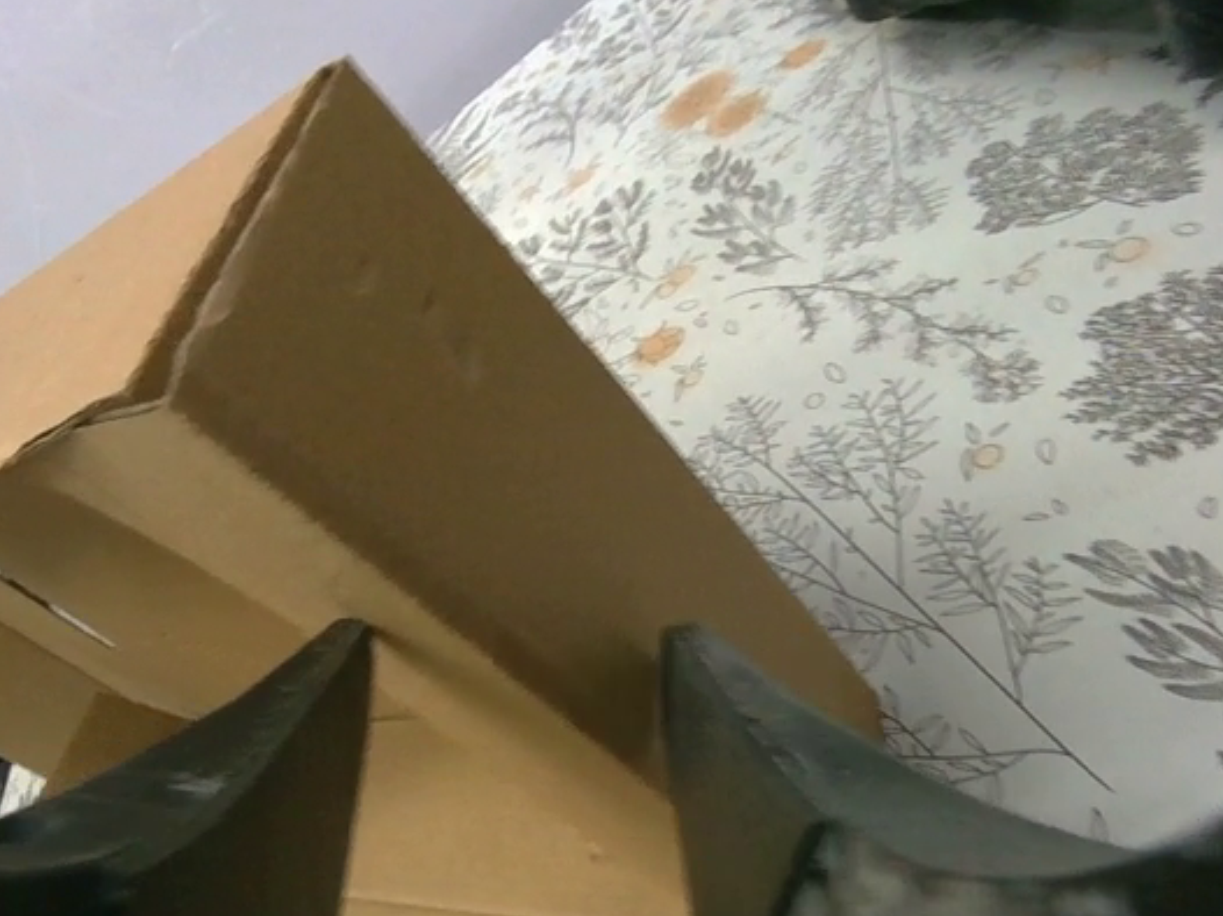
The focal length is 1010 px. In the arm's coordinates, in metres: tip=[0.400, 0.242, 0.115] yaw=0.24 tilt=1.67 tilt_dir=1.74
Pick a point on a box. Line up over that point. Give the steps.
Box: at (275, 426)
Where the gripper would land: (515, 637)
Offset right in the image ~ 0.005 m (measured in the arm's xy plane; from this camera angle, the point appears left of the landing spot)
Offset up in the image ~ -0.008 m (measured in the arm's xy plane; from this camera angle, the point appears above the landing spot)
Image right, in the arm's axes = (cos(yaw), sin(yaw)) = (cos(0.24), sin(0.24)) = (0.971, 0.238)
Image up, in the arm's axes = (-sin(yaw), cos(yaw)) = (-0.238, 0.971)
Move = offset right * image right + offset up * image up = 0.005 * (0.971, 0.238) + (-0.008) * (-0.238, 0.971) = (0.007, -0.007) m
Goal = tip + move = (0.400, 0.242) + (0.007, -0.007) = (0.407, 0.235) m
Length of the move = sqrt(0.007**2 + (-0.007)**2) = 0.010 m
Already lined up (within 0.02 m)? 0.010 < 0.02, so yes
